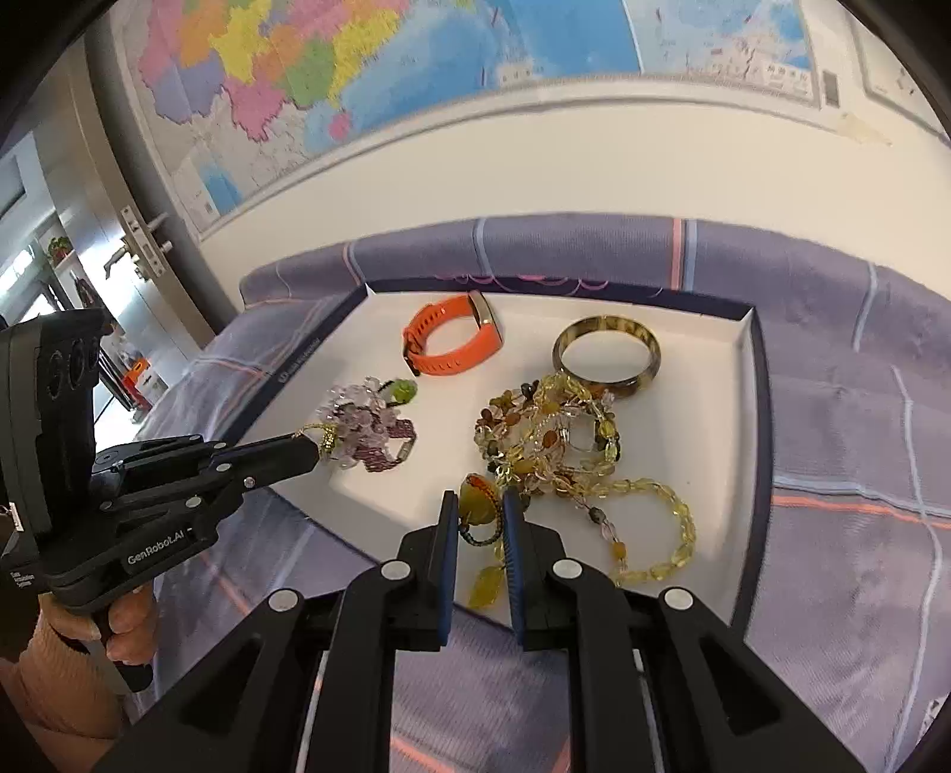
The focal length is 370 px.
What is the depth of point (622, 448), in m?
0.159
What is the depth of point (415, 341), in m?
0.240
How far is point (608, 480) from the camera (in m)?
0.150
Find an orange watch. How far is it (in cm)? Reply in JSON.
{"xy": [487, 342], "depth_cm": 21.4}
